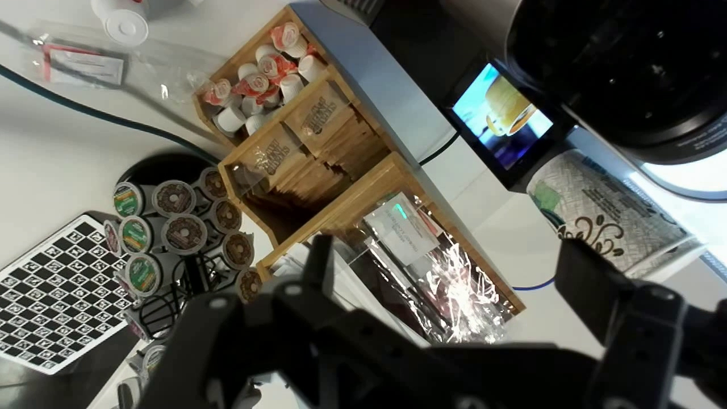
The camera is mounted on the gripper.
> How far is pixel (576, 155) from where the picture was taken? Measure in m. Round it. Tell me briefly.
Pixel (576, 155) appears at a camera distance of 0.37 m.
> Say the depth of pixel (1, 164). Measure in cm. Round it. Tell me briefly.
From where the picture was taken, pixel (1, 164) is about 49 cm away.
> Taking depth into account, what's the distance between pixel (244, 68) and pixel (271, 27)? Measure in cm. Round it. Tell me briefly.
As the crow flies, pixel (244, 68) to pixel (271, 27) is 6 cm.
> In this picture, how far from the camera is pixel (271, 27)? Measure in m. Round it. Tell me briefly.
Relative to the camera, pixel (271, 27) sits at a depth of 0.50 m.
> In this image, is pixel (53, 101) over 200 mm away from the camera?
Yes
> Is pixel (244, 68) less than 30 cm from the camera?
No
